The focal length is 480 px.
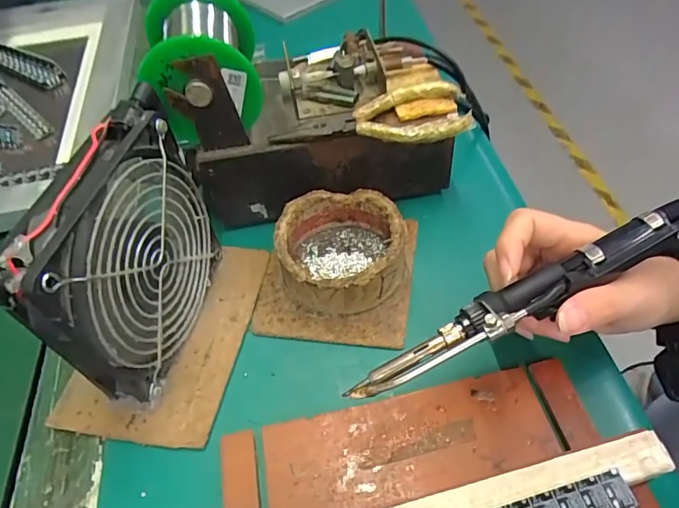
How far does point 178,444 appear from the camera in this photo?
0.890 ft

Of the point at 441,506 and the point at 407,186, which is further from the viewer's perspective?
the point at 407,186

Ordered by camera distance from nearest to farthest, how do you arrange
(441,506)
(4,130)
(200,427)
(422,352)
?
(441,506) < (422,352) < (200,427) < (4,130)

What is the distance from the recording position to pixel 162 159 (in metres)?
0.270

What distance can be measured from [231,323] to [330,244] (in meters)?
0.090

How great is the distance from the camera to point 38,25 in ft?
2.007

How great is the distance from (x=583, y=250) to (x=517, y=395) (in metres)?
0.088

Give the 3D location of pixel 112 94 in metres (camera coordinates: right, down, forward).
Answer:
(-0.219, -0.154, 0.492)

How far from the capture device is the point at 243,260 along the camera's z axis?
347mm

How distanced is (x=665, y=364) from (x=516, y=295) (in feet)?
0.458

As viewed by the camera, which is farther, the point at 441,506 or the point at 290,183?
the point at 290,183

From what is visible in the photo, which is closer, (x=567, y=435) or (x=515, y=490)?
(x=515, y=490)

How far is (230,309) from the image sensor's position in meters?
0.323

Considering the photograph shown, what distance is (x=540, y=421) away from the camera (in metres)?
0.252

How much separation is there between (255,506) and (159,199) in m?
0.169

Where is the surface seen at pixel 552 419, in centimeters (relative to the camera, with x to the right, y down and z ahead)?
(11.8, 9.2, 25.5)

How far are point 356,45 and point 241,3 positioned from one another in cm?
25.7

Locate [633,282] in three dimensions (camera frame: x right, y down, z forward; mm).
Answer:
(152, 15, 238)

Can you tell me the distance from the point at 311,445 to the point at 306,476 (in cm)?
1.6

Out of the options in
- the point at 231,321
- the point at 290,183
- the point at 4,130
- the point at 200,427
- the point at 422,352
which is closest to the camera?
the point at 422,352

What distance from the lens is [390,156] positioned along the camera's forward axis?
1.133ft

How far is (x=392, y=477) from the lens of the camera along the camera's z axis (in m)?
0.242

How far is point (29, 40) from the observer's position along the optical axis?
0.608m
